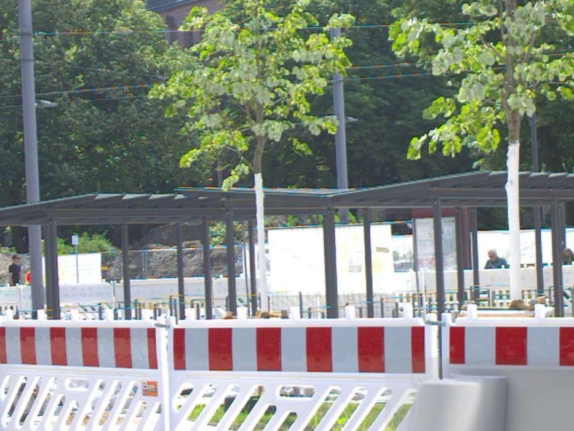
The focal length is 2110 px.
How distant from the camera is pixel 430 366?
37.0ft

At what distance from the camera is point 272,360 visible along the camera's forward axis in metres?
12.1

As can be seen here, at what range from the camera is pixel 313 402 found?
74.6 ft

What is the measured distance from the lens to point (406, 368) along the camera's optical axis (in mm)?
11340

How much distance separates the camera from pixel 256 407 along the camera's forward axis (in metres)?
21.7

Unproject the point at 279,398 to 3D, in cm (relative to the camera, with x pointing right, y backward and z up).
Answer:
(-8, -2274, -196)

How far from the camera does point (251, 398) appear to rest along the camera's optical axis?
893 inches

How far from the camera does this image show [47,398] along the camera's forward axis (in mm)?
20900

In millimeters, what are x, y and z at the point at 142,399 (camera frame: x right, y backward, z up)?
(-1608, -23367, -2026)

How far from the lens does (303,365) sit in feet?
39.2

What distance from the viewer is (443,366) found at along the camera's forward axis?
11085mm

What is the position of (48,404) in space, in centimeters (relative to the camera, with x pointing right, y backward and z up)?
(-237, -2088, -187)
